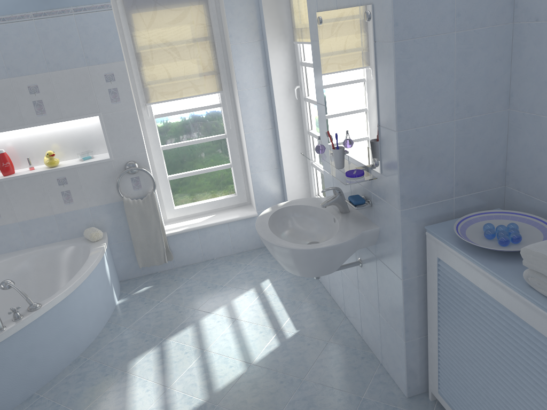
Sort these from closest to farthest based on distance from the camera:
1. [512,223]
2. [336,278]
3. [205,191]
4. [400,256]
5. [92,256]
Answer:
[512,223] → [400,256] → [336,278] → [92,256] → [205,191]

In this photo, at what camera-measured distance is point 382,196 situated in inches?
82.3

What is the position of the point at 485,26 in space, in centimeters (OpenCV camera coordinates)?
(80, -67, 179)

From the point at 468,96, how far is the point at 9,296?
3.26 meters

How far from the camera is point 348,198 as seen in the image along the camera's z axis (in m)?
2.27

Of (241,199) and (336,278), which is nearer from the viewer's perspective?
(336,278)

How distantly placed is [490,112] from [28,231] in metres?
3.20

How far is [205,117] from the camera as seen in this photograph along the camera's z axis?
3.79 meters

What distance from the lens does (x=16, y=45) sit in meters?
3.12

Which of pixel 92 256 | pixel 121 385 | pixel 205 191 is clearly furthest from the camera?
pixel 205 191

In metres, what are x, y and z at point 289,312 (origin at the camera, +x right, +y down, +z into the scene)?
(0.11, 0.71, 3.13)

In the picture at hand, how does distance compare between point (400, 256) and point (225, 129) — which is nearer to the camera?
point (400, 256)

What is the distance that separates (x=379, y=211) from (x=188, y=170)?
2.12 m

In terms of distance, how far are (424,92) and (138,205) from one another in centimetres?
245

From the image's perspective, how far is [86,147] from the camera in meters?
3.62

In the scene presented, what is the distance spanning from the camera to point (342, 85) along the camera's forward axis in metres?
2.25

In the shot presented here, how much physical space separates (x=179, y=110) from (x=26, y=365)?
2064 mm

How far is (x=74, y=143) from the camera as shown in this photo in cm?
359

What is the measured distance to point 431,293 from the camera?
204cm

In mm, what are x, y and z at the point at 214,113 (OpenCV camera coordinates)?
(-474, -731, 3802)

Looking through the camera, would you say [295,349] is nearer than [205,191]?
Yes

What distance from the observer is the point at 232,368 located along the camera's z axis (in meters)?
2.69

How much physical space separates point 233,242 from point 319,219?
1.58 metres
